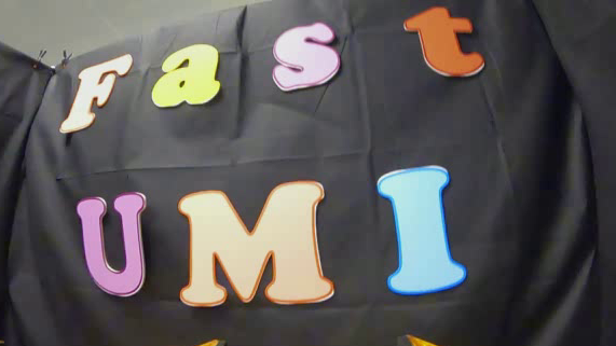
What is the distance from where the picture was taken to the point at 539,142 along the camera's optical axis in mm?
558

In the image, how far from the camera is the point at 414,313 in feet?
1.794

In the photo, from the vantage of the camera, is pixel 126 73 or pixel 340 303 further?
pixel 126 73

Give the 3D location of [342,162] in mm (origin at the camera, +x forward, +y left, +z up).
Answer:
(635, -63, 23)

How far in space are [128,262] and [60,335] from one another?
0.964ft

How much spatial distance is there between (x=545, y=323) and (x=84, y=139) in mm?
1072

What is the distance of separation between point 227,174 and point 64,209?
40.2 cm

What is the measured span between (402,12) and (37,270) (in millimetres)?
1061

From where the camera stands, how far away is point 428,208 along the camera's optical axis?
0.578 m

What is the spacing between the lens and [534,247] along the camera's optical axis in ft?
1.716

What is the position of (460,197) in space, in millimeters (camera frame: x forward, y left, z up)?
(580, -273, -48)

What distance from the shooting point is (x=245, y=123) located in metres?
0.688

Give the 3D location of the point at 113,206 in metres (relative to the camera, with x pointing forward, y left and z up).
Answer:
(0.684, 0.433, -0.079)

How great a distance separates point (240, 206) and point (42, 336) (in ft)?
2.043

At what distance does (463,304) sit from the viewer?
534 mm

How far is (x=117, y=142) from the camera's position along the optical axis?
2.315 ft

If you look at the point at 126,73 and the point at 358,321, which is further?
the point at 126,73

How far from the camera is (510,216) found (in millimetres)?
544

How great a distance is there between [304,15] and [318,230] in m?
0.537

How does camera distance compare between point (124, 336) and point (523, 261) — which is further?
point (124, 336)

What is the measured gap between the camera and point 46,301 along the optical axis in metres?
0.575
